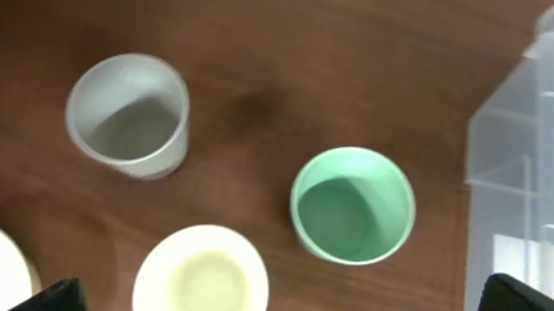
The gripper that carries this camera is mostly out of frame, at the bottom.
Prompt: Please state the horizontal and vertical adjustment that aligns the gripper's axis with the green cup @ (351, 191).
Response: right by 0.050 m; down by 0.113 m

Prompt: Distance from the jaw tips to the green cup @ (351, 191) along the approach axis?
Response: 0.226 m

